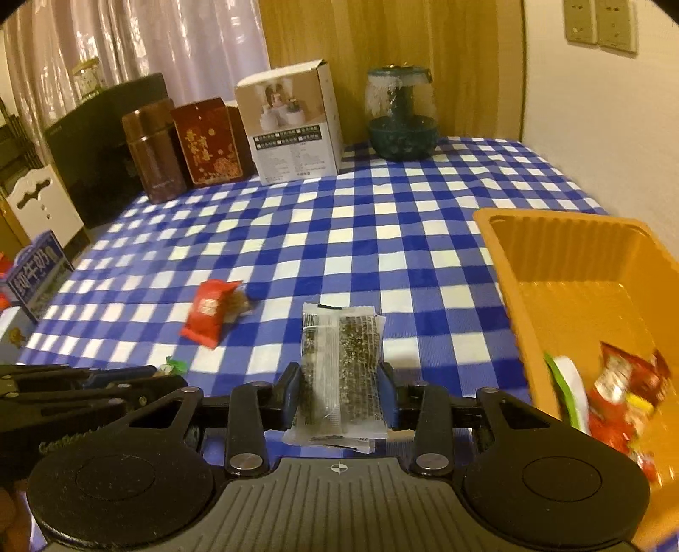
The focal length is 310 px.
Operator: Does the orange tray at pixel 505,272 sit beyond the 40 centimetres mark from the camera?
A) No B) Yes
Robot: A) No
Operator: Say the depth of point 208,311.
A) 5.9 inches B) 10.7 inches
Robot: B) 10.7 inches
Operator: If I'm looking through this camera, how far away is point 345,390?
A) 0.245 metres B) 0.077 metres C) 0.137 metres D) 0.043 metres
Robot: C) 0.137 metres
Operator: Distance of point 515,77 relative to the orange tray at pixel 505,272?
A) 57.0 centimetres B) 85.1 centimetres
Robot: A) 57.0 centimetres
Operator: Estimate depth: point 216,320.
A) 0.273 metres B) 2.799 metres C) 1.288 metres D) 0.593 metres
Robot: A) 0.273 metres
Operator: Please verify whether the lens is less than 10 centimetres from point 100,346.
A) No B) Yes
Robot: A) No
